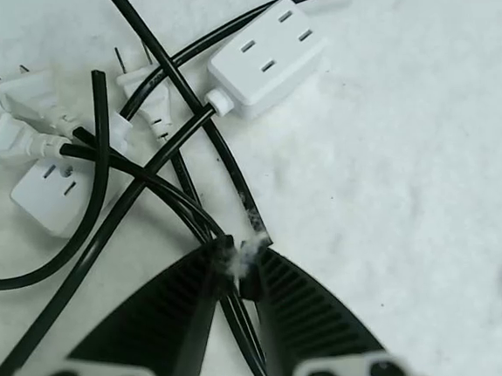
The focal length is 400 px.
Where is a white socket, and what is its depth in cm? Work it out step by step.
Location: (266, 55)
Edges: (228, 94), (310, 23)
Apparent span = √((310 − 228)² + (94 − 23)²) = 108 px
Real span ≈ 4.6 cm
Depth = focal length × real span / apparent span = 400 × 4.6 / 108 = 17.0 cm
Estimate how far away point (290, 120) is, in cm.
18.4
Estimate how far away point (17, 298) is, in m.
0.18
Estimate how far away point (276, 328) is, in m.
0.09
